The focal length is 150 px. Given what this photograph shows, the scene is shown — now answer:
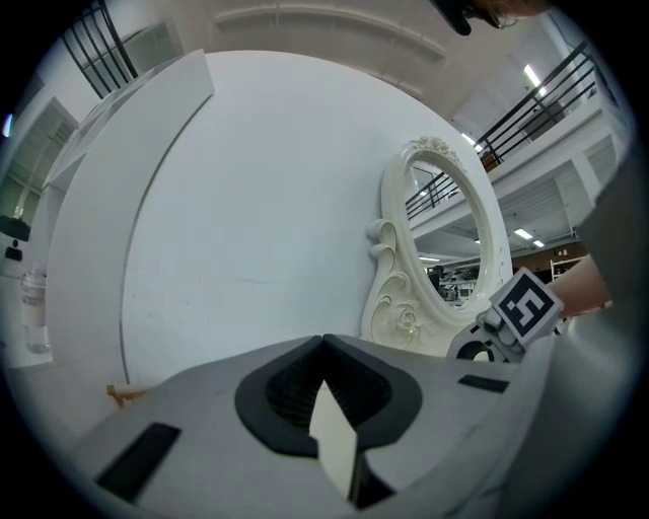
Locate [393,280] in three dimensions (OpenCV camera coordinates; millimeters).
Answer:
(161, 53, 328)

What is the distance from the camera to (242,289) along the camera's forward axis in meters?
0.323

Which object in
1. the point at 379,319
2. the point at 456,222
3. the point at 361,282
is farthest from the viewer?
the point at 456,222

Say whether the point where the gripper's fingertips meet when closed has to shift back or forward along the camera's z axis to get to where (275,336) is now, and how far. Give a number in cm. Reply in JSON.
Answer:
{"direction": "forward", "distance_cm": 20.5}

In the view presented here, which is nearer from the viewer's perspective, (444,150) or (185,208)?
(185,208)

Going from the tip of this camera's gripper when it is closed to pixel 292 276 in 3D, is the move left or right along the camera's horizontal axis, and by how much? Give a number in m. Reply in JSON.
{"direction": "left", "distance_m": 0.079}

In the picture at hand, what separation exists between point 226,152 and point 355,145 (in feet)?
1.390

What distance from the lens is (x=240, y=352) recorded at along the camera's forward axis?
0.295 metres

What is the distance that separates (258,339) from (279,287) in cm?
13.0

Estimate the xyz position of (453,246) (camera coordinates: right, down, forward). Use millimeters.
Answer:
(3818, -300, 3669)

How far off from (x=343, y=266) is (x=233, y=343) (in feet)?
1.047

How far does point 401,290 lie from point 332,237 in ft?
0.686

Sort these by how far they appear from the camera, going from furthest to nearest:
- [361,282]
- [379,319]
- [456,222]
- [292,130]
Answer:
1. [456,222]
2. [292,130]
3. [361,282]
4. [379,319]

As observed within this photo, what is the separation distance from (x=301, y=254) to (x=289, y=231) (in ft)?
0.214

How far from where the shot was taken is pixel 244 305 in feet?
1.040

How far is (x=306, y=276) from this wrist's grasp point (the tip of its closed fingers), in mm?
246

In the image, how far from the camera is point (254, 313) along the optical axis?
1.040ft

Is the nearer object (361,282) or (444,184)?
(361,282)

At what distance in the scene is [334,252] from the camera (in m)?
0.371

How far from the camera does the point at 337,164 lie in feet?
1.380

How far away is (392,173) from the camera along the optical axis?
1.259ft

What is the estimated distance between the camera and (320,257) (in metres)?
0.364

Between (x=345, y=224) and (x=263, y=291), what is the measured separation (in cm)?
26.0

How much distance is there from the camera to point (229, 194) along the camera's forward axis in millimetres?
357

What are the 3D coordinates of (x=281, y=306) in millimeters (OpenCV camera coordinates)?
(-94, 112, 329)

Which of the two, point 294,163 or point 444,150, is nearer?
point 294,163

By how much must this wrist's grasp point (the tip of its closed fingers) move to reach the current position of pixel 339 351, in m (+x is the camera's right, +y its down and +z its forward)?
(0.001, 0.001, -0.030)
